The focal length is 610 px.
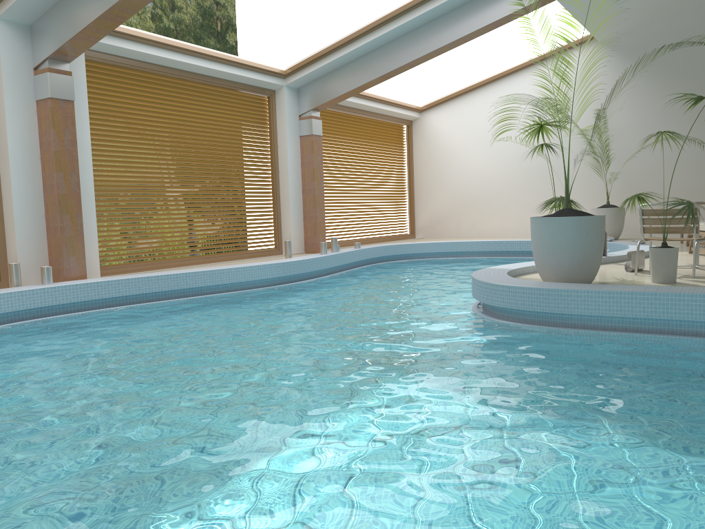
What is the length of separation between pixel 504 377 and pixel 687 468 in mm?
1381

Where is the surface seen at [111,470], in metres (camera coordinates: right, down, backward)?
(-0.99, 0.84, -2.50)

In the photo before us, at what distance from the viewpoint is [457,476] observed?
2.32 metres

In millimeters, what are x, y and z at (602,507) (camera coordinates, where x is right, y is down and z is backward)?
(839, 814, -2047)

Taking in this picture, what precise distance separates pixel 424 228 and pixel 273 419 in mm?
12923

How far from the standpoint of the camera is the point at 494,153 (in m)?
14.5

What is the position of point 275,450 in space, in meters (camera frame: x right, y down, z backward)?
(-0.33, 0.80, -2.64)

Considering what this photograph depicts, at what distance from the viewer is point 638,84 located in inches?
498

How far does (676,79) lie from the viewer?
1227cm

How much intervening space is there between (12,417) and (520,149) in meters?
12.8

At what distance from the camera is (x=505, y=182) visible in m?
14.4

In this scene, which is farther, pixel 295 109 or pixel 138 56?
pixel 295 109

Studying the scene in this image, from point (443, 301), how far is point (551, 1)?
17.0ft

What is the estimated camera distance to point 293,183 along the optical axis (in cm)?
1126

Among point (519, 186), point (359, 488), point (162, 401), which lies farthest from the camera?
point (519, 186)

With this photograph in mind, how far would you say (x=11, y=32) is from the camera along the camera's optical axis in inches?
274

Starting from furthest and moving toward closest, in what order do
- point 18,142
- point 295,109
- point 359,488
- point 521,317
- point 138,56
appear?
point 295,109
point 138,56
point 18,142
point 521,317
point 359,488

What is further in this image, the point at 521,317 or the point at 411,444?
the point at 521,317

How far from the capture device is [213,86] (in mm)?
10193

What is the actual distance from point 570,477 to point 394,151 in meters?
13.6

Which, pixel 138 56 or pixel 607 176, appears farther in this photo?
pixel 607 176

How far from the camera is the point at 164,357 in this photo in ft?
14.7

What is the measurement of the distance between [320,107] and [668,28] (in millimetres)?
7265
